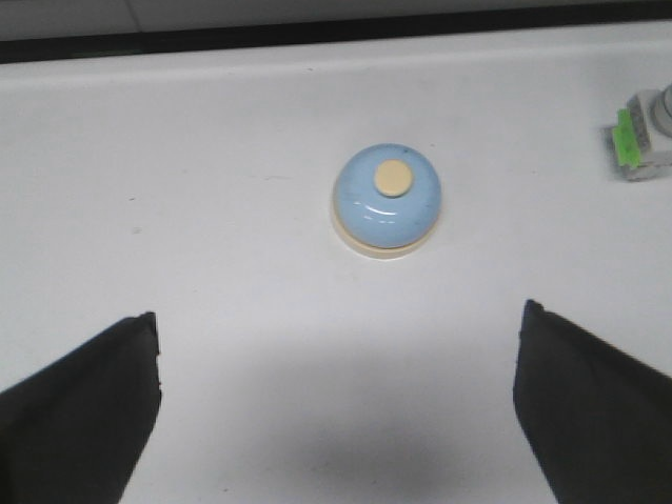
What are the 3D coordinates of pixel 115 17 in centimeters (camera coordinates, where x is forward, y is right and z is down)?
(30.3, -13.1, -13.9)

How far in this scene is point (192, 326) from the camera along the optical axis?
11.12 inches

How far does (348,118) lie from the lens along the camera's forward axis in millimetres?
319

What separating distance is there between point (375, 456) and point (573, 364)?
0.662 feet

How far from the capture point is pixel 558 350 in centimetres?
9.0

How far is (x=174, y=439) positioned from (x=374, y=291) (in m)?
0.128

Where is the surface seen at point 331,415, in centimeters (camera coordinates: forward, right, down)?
(27.3, -0.2, 8.4)

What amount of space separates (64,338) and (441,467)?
207 millimetres

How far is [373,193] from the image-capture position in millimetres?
270

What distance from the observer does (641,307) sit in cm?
29.1

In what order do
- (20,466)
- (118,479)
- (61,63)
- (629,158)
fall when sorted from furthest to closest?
(61,63) → (629,158) → (118,479) → (20,466)

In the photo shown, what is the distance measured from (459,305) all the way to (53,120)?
0.870ft

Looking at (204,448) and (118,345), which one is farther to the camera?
(204,448)

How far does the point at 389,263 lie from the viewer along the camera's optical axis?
0.970 ft

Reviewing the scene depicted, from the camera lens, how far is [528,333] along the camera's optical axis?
3.94 inches

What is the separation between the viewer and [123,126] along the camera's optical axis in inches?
12.31

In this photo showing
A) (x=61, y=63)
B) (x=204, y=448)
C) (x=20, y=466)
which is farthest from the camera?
(x=61, y=63)

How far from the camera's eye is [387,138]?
1.037 ft

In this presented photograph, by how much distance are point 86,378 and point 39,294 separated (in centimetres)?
24.0

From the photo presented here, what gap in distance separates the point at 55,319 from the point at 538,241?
0.271m

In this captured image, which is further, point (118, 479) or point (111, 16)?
point (111, 16)

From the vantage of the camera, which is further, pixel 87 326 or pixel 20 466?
pixel 87 326

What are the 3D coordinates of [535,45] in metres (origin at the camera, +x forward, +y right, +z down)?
(0.335, 0.131, -0.136)
